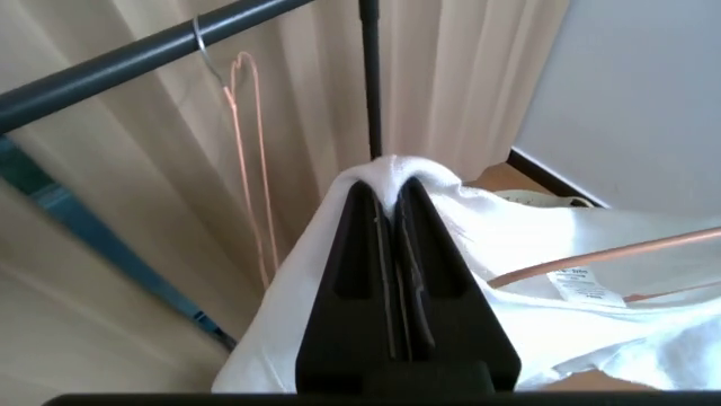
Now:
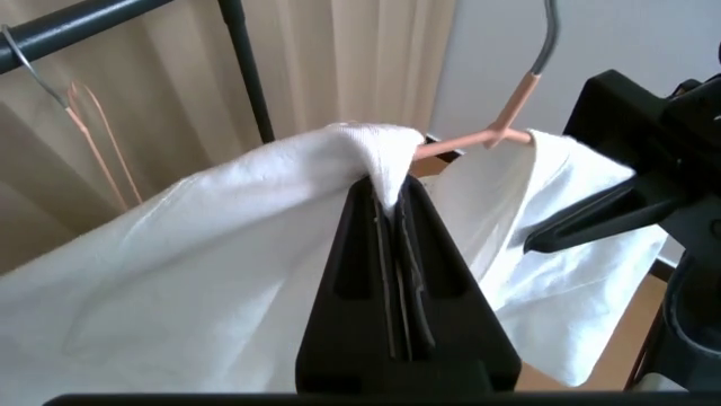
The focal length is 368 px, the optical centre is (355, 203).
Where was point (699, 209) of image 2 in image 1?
out of view
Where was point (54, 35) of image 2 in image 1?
[226, 28]
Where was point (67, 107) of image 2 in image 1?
[202, 96]
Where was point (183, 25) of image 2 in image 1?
[306, 27]
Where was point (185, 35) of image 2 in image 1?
[307, 36]
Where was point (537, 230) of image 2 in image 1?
out of view
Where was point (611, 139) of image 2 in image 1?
out of view
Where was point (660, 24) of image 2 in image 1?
out of view
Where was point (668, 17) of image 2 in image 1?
out of view
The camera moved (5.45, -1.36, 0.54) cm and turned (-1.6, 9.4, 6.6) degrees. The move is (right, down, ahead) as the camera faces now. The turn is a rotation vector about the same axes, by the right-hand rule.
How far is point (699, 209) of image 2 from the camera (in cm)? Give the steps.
In image 1: out of view, so can't triangulate
Depth by eye ~ 17.7 cm
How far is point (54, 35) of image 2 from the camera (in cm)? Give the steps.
In image 1: (226, 28)
Lens distortion: small
Without the rotation = (226, 28) rotated by (1.6, -9.4, -6.6) degrees = (128, 22)
Parallax in x = 128 - 54 = 74 px
Pixels from centre = 128 - 355 = -227 px
Depth = (focal length * move right - pixels from centre * move ahead) / parallax = (368 * 5.45 - (-227) * 0.54) / 74 = (2005.6 - (-122.58)) / 74 = 2128.18 / 74 = 28.8 cm
